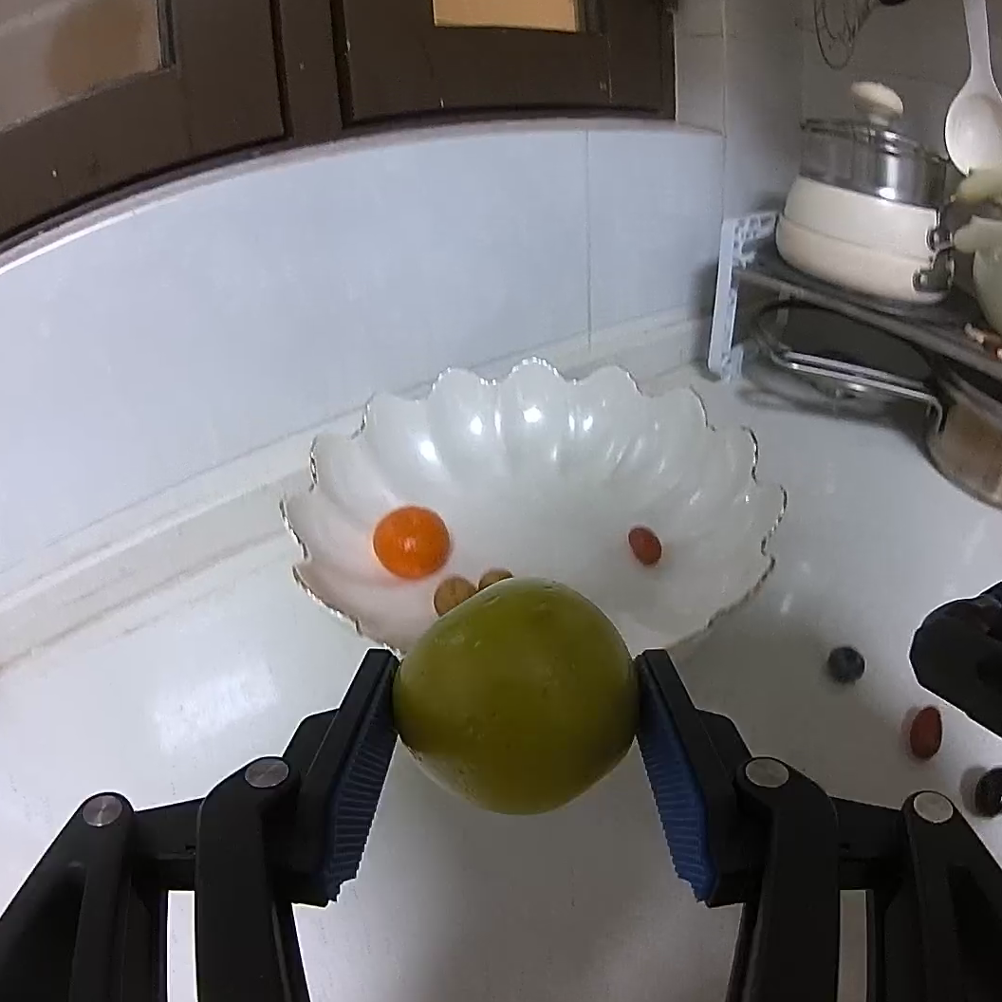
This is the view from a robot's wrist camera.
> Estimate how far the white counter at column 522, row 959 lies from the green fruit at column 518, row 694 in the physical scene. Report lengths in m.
The distance is about 0.180 m.
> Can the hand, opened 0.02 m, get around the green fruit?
no
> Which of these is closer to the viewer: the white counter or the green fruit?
The green fruit is the nearer one.
